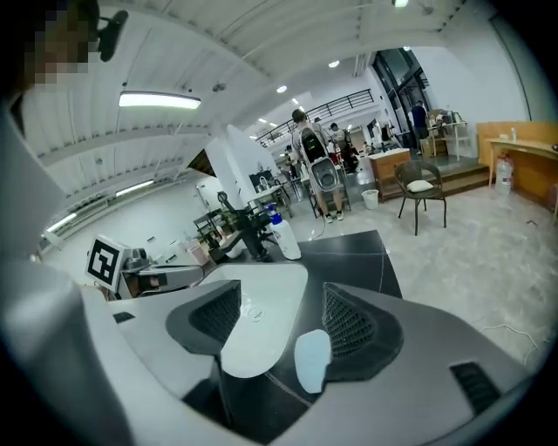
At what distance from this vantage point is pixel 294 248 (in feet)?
1.180

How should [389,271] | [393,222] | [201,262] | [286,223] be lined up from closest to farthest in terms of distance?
[389,271] < [286,223] < [201,262] < [393,222]

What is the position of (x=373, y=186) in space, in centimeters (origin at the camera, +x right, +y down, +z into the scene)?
(169.6, -58.0, 210.9)

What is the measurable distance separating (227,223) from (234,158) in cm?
194.9

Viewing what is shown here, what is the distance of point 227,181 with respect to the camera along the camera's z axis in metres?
3.590

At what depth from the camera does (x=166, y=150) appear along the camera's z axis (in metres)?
2.550

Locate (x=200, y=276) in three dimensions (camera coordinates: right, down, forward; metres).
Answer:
(-0.139, 0.100, 0.195)

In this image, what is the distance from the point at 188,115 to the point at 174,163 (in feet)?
7.609

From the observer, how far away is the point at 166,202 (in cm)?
414.1

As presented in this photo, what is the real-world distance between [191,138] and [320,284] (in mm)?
4114

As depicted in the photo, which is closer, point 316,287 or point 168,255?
point 316,287

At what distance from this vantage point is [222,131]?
103.13 inches

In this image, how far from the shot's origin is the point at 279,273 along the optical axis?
390 millimetres

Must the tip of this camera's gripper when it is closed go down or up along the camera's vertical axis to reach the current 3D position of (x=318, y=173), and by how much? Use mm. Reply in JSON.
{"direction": "up", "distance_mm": 685}

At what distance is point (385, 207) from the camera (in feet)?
5.661

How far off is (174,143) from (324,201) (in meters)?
3.771

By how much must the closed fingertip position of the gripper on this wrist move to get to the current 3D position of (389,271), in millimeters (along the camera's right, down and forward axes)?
(219, 52, 100)

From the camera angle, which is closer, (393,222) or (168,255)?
(393,222)

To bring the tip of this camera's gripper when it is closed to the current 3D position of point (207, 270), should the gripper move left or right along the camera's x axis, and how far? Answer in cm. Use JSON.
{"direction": "left", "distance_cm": 32.8}

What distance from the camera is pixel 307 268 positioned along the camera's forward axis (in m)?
0.322

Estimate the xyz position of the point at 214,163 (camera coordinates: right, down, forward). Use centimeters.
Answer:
(-188.2, -156.1, 335.4)

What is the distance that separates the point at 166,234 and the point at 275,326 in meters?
5.624

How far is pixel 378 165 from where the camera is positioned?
5.491 feet

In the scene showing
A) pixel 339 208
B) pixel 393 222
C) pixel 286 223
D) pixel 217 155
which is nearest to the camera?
pixel 286 223

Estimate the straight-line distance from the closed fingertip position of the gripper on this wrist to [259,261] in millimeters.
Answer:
356

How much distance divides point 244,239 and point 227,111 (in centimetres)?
334.4

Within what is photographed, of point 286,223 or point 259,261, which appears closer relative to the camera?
point 286,223
